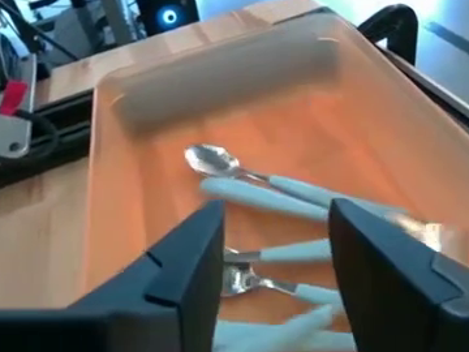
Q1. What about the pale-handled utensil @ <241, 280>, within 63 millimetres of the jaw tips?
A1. Nope.

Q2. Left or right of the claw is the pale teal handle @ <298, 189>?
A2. right

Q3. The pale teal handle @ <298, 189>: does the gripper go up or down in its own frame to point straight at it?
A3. down

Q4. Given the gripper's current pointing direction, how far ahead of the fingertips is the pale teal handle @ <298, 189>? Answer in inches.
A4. 5.7

